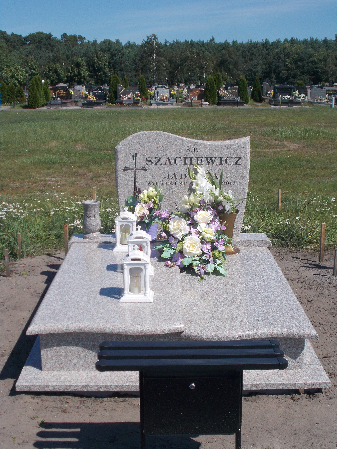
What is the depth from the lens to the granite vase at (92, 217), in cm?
441.6
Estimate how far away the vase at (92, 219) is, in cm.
441.6
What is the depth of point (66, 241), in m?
5.704
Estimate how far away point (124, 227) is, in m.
4.692
